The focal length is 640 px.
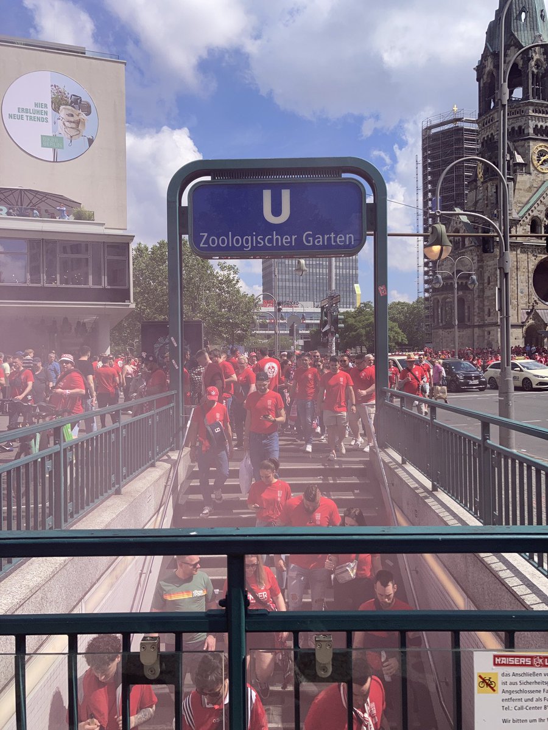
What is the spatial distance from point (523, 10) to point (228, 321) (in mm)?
48542

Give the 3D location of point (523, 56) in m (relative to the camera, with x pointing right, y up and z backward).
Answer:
(28.17, 34.83, -72.38)

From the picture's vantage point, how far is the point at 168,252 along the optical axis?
9805 mm

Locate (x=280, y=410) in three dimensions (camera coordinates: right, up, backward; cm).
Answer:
(9, -61, -869)

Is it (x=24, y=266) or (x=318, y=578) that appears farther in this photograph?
(x=24, y=266)

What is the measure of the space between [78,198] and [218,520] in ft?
211

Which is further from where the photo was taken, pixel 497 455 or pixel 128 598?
pixel 128 598

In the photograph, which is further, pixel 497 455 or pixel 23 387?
pixel 23 387

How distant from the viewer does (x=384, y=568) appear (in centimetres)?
450

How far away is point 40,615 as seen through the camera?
191cm

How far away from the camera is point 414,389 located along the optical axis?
13.3m

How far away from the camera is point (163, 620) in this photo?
1885mm

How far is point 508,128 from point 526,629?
278ft

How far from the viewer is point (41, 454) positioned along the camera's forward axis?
4957 mm

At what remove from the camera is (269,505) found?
22.8ft

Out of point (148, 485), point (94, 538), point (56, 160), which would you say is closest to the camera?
point (94, 538)

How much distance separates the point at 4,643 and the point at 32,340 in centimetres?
4170

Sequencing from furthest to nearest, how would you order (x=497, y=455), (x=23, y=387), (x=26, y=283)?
(x=26, y=283), (x=23, y=387), (x=497, y=455)

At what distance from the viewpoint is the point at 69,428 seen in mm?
7988

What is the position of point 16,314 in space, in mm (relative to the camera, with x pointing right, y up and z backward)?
(-16840, 3281, -41938)

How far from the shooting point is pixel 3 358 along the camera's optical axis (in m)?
22.6

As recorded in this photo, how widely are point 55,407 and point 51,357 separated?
9.29 meters

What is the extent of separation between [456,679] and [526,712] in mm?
203
